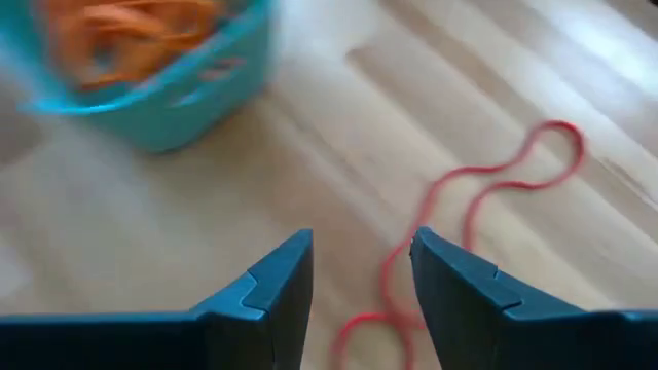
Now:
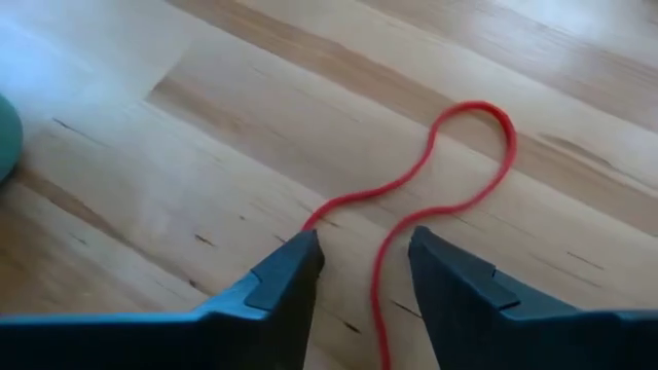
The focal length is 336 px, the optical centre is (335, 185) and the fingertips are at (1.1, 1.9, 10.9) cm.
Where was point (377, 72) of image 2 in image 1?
[503, 84]
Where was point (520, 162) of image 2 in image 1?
[582, 171]
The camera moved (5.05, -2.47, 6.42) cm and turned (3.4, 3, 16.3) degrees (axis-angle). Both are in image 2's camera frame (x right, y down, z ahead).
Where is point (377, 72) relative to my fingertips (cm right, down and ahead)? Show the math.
Match in image 1: (503, 84)
Lens distortion: small
Corrected for the turn = (503, 84) rotated by (-3.4, -3, -16.3) degrees = (448, 68)
Parallax in x = 448 − 377 = 71 px
Pixels from centre = 448 − 335 = 113 px
Depth = (focal length × move right − pixels from centre × move ahead) ÷ parallax = (336 × 5.05 − 113 × 6.42) ÷ 71 = (1696.8 − 725.46) ÷ 71 = 971.34 ÷ 71 = 13.7 cm
Right of the camera = (x − centre x) × depth ÷ focal length = (377 − 335) × 13.7 ÷ 336 = 1.7 cm
Down from the camera = (y − centre y) × depth ÷ focal length = (72 − 185) × 13.7 ÷ 336 = -4.6 cm
Offset = (right, down, depth) − fingertips = (1.7, -4.6, 13.7) − (1.1, 1.9, 10.9) = (0.6, -6.5, 2.8) cm
Would the fingertips close on that exact spot? no
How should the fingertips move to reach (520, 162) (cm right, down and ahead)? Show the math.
Match in image 1: (582, 171)
Lens distortion: small
Corrected for the turn = (582, 171) rotated by (-3.4, -3, -16.3) degrees = (544, 127)
Parallax in y = 127 − 162 = -35 px
Pixels from centre = 127 − 185 = -58 px
Depth = (focal length × move down − pixels from centre × move ahead) ÷ parallax = (336 × (-2.47) − (-58) × 6.42) ÷ (-35) = (-829.92 − (-372.36)) ÷ (-35) = -457.56 ÷ (-35) = 13.1 cm
Right of the camera = (x − centre x) × depth ÷ focal length = (520 − 335) × 13.1 ÷ 336 = 7.2 cm
Down from the camera = (y − centre y) × depth ÷ focal length = (162 − 185) × 13.1 ÷ 336 = -0.9 cm
Offset = (right, down, depth) − fingertips = (7.2, -0.9, 13.1) − (1.1, 1.9, 10.9) = (6.1, -2.8, 2.2) cm
Would the fingertips close on that exact spot? no
